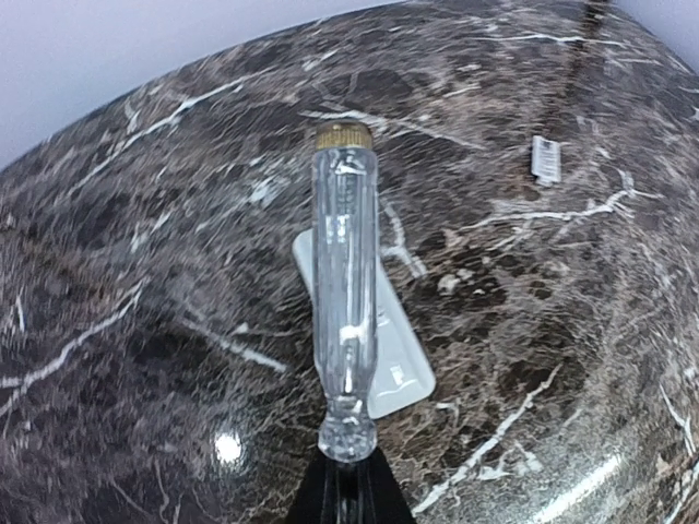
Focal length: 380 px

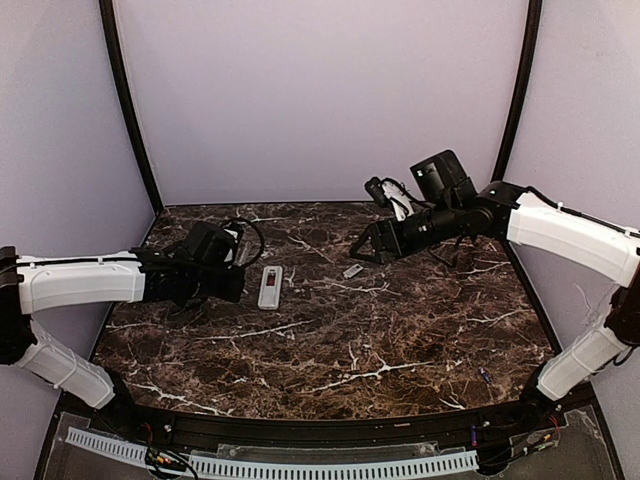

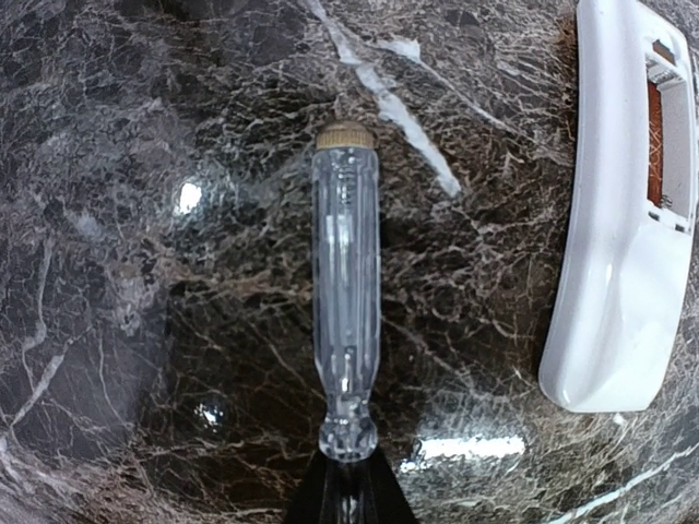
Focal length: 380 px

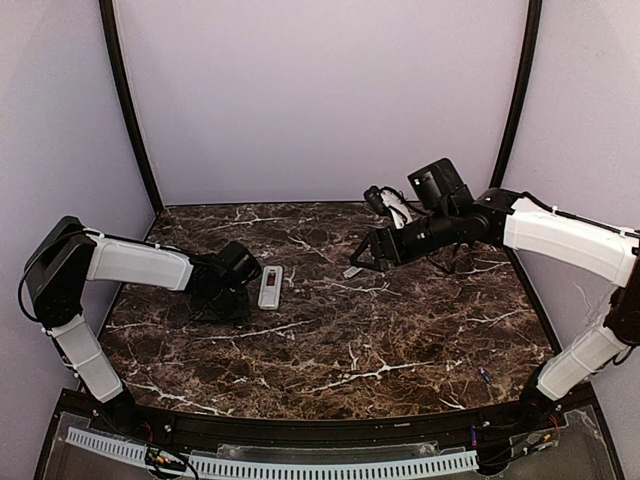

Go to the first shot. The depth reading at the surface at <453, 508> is one hundred eighty-eight millimetres.
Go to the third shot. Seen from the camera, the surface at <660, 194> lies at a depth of eighty millimetres.
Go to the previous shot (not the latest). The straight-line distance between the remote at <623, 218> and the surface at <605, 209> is five millimetres.
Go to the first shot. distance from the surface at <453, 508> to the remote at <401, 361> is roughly one hundred one millimetres
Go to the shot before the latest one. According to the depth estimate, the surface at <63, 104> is eighty-three millimetres from the camera.
